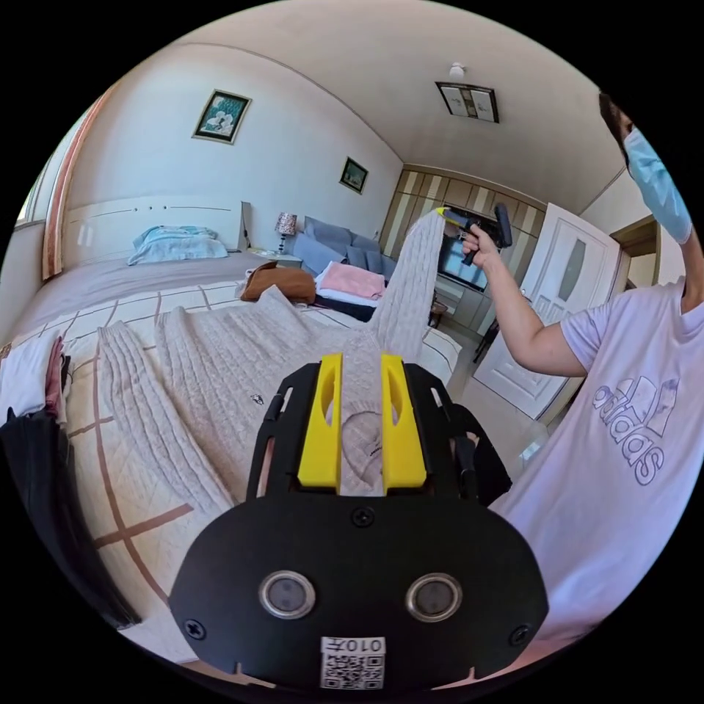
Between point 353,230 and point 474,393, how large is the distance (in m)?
3.304

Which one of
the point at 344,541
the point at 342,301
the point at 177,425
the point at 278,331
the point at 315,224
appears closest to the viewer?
the point at 344,541

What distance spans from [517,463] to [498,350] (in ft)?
4.126

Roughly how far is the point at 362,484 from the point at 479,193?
479.5 cm

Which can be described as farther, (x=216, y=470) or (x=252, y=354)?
(x=252, y=354)

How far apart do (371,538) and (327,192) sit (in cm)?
355.5

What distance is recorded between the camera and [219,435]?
267 mm

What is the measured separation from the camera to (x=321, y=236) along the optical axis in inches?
101.83

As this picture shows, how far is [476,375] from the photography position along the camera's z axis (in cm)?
226.3

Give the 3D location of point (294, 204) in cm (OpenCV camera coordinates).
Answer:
(-77.2, -199.5, 231.7)

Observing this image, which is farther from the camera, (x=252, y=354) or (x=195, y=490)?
(x=252, y=354)

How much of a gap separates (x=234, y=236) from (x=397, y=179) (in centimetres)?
371.8

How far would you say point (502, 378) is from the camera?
203.4 cm

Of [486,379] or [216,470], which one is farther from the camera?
[486,379]

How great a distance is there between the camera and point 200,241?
4.411ft

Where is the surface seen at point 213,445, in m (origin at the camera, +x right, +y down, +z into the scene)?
(-0.208, 0.138, 0.247)

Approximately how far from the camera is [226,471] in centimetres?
22.3

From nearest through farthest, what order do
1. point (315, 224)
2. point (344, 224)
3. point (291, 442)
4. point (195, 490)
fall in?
point (291, 442) → point (195, 490) → point (315, 224) → point (344, 224)

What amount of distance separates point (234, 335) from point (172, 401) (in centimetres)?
27.6

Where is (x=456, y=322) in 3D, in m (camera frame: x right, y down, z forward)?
(2.086, -0.596, 3.773)

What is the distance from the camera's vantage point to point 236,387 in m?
0.366

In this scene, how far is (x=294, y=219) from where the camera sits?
225.9 cm

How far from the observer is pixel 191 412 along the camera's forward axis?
0.905 feet
